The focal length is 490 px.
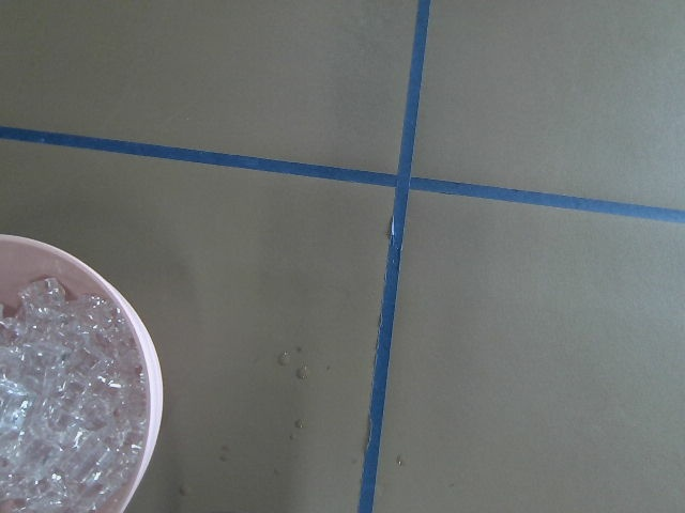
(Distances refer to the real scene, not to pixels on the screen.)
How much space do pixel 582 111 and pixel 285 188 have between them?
0.248 m

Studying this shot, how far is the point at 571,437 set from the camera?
1.189 ft

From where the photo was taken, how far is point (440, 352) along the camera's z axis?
0.371 meters

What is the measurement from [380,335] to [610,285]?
18.1 cm

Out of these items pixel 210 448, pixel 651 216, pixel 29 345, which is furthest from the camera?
pixel 651 216

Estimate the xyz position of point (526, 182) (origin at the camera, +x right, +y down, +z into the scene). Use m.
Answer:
(0.144, -0.058, 0.392)

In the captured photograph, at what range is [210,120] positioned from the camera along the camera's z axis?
398mm

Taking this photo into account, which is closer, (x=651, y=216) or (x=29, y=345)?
(x=29, y=345)

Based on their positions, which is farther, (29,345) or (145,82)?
(145,82)

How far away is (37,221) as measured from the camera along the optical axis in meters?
0.385

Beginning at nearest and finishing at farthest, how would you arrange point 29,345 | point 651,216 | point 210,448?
point 29,345 < point 210,448 < point 651,216

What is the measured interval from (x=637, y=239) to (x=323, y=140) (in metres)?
0.258

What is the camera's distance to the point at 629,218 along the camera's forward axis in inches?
15.26

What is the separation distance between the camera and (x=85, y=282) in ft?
1.087

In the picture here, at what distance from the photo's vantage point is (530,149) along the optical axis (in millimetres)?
396

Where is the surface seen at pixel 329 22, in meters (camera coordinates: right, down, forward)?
(-0.012, -0.193, 0.411)

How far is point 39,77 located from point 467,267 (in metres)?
0.378

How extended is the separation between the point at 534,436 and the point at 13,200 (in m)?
0.437

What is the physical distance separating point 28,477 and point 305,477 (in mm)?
177

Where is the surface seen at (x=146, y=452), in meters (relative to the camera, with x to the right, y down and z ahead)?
(-0.111, 0.111, 0.278)

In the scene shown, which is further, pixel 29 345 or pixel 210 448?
pixel 210 448

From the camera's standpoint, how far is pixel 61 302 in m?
0.339

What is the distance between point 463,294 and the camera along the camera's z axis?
1.239ft
